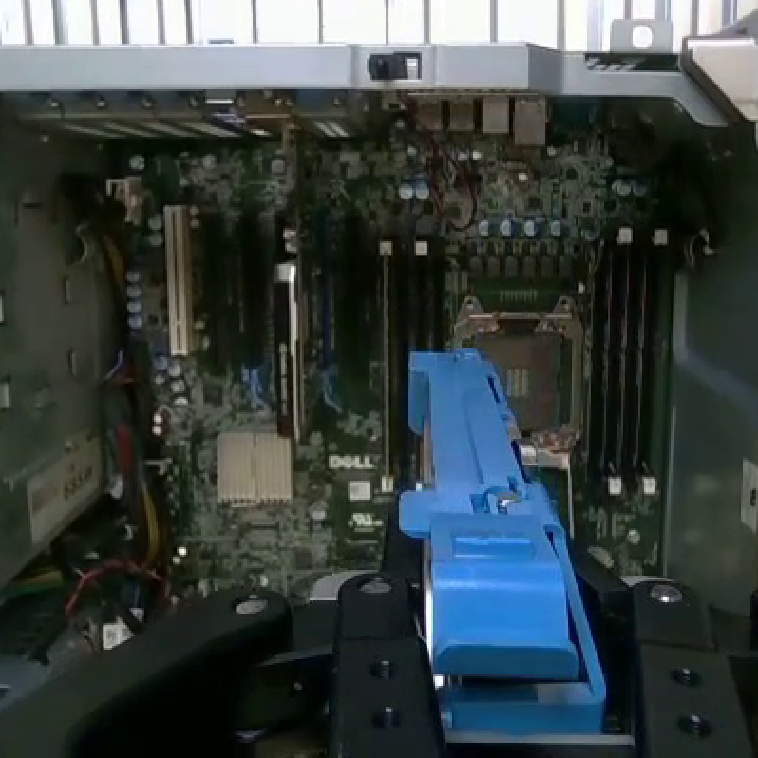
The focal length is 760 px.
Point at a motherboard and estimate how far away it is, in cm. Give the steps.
Pixel: (236, 293)
Opposite edges: (128, 345), (667, 345)
Span in pixels = 667 - 128 = 539 px
Real span ≈ 32.2 cm
Distance from the camera = focal length · real span / span in pixels = 760 · 32.2 / 539 = 45.4 cm
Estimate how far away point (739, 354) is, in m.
0.362
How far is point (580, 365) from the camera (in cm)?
45.0
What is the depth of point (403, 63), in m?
0.281
